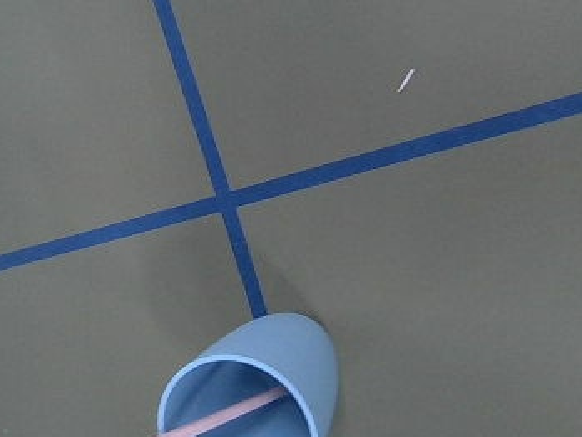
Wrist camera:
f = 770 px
Input: Please report the distance between the lens and the spot at (x=330, y=94). Measure in cm.
Output: 42.8 centimetres
Input: If I drew a straight line from the spot at (x=425, y=245) to the spot at (x=365, y=307), how long would it be in cm?
Output: 5.0 centimetres
Input: Is the spot at (x=193, y=136) nearer the camera than the spot at (x=567, y=86), or is it the reverse?
Output: The spot at (x=567, y=86)
Input: For this image, determine the depth of the spot at (x=365, y=307). Measure in cm.
Output: 44.8 centimetres
Input: Measure the spot at (x=310, y=101) to the spot at (x=330, y=94), straight line. Measure in cm.
Output: 1.2 centimetres
